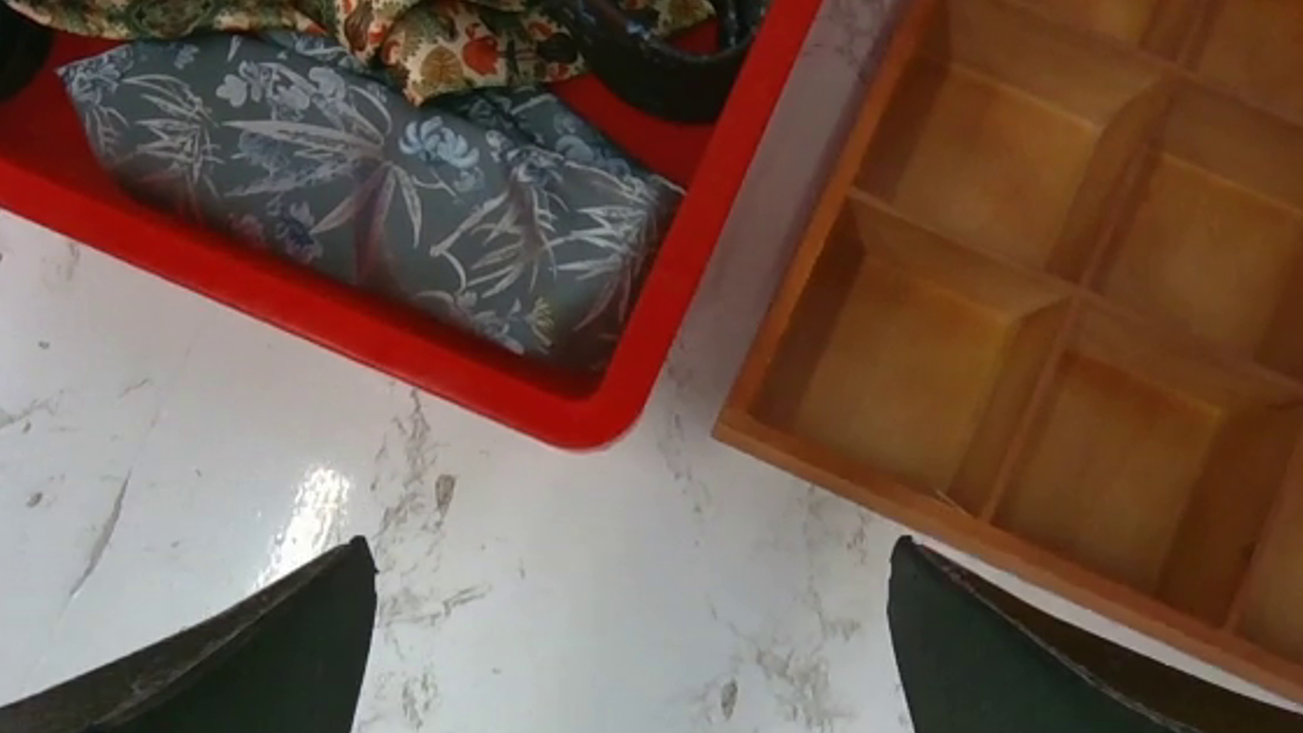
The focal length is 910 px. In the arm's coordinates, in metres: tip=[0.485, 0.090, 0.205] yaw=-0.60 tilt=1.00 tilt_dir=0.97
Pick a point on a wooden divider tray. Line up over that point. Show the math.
Wooden divider tray: at (1076, 331)
Spot straight below the gripper: (630, 568)
Offset right in the image: about 0.162 m
Offset up in the image: about 0.083 m
Image right, in the arm's axes = (cos(yaw), sin(yaw)) = (cos(-0.60), sin(-0.60)) = (0.825, -0.565)
Image up, in the arm's axes = (-sin(yaw), cos(yaw)) = (0.565, 0.825)
Move = offset right * image right + offset up * image up = 0.162 * (0.825, -0.565) + 0.083 * (0.565, 0.825) = (0.181, -0.023) m
Goal = tip + move = (0.485, 0.090) + (0.181, -0.023) = (0.666, 0.067) m
Distance to move = sqrt(0.181^2 + (-0.023)^2) = 0.182 m
Already lined up (within 0.02 m)? 0.182 >= 0.02, so no
